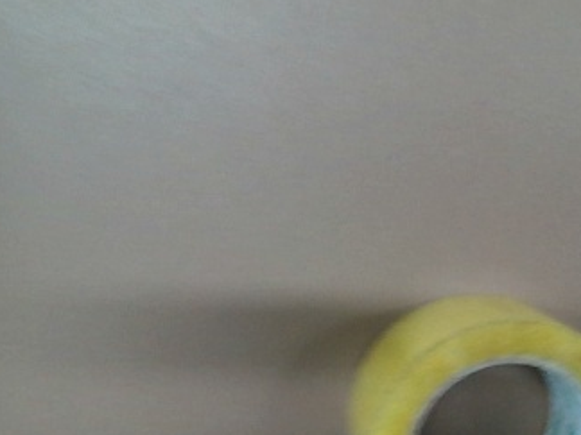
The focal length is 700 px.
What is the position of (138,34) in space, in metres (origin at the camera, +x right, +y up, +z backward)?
(-0.057, 0.069, -0.277)

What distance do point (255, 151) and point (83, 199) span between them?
70 mm

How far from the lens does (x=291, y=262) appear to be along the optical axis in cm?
28.7

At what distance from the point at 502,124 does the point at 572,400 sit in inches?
4.58

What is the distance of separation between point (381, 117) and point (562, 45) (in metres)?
0.080

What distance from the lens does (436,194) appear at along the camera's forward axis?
0.287 meters

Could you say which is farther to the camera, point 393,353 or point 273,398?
point 273,398

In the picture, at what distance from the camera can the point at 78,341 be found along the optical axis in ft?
0.932

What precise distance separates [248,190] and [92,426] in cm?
11.8

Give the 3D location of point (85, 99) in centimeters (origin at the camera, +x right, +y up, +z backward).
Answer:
(-7.8, 4.4, -27.7)

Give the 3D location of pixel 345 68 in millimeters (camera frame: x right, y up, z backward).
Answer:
(22, 58, -282)

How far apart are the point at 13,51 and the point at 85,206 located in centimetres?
6.2

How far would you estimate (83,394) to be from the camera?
28.6cm

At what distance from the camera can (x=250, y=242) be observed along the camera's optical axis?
0.935 ft

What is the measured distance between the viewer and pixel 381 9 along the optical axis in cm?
28.1

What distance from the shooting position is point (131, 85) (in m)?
0.278

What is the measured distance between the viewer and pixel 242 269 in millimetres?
286

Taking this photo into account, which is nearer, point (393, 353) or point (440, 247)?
point (393, 353)

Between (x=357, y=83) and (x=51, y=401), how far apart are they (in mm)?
180

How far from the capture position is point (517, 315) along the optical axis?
0.252 m
